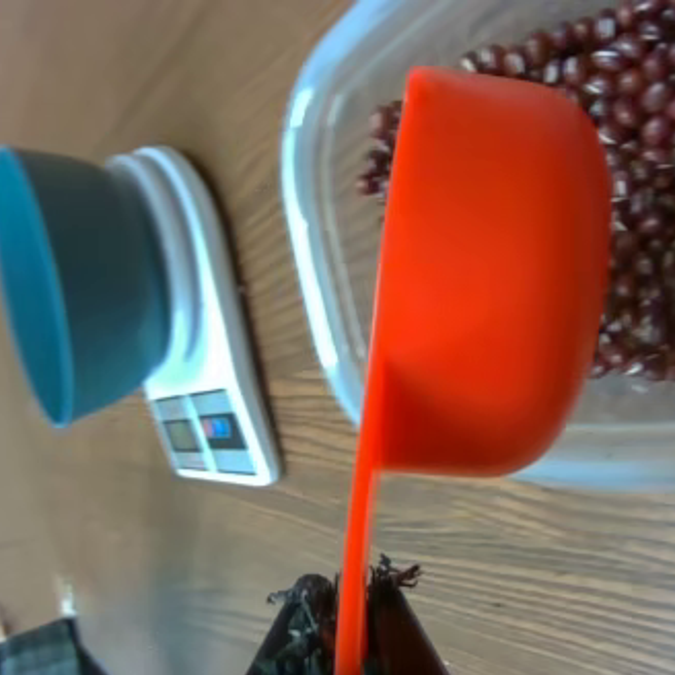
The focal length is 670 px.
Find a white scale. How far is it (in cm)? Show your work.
Location: (200, 389)
Edge pixels: (144, 148), (225, 480)
Apparent span = √((225 - 144)² + (480 - 148)²) = 342 px
Physical span ≈ 21.3 cm
Depth = focal length · physical span / apparent span = 670 · 21.3 / 342 = 41.7 cm
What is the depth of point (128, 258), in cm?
35.7
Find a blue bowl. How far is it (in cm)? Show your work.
Location: (77, 256)
Edge pixels: (50, 154), (114, 399)
Apparent span = √((114 - 50)² + (399 - 154)²) = 253 px
Physical span ≈ 13.7 cm
Depth = focal length · physical span / apparent span = 670 · 13.7 / 253 = 36.3 cm
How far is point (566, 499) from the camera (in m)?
0.232
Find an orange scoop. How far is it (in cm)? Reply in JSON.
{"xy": [499, 196], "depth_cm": 9.6}
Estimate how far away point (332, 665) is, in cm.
6.8
